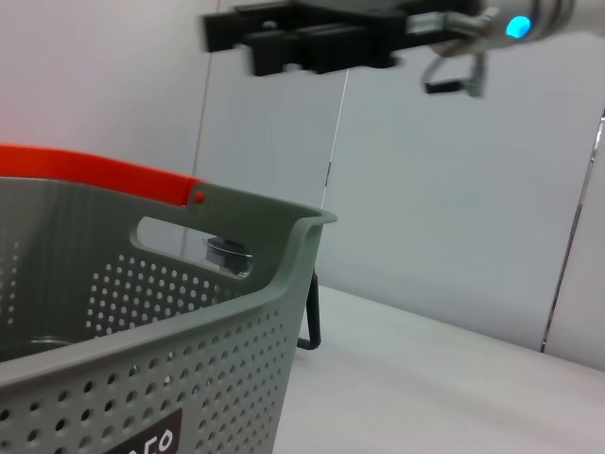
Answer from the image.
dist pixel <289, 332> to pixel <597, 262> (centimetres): 62
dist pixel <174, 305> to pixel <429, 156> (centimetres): 57
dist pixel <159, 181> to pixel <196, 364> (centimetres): 23
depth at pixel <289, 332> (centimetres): 34
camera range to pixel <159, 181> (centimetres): 44
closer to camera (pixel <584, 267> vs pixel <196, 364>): pixel <196, 364>
